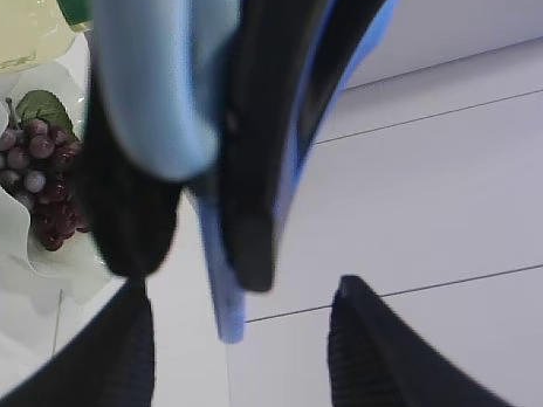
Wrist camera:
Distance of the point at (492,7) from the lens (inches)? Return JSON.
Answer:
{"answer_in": 49.9}
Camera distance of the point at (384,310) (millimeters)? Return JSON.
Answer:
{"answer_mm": 103}
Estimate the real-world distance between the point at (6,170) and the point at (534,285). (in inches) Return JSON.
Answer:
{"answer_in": 35.5}
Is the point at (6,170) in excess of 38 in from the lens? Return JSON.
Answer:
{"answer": false}
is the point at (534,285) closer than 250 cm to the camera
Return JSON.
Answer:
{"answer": true}
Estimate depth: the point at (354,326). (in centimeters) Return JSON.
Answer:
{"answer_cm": 10.2}
